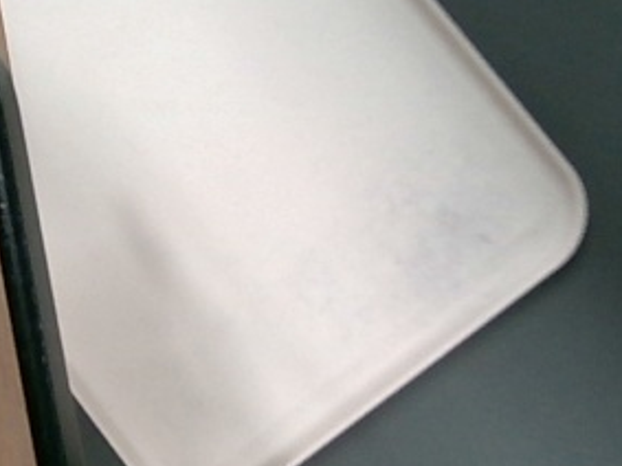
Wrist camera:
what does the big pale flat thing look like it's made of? plastic, by the look of it
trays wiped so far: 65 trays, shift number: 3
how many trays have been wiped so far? 65 trays
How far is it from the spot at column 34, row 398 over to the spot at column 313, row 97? Approximately 318 millimeters.
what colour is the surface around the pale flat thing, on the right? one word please grey
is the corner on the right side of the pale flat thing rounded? yes, it's rounded
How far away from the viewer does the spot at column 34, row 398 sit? Approximately 160 millimeters.
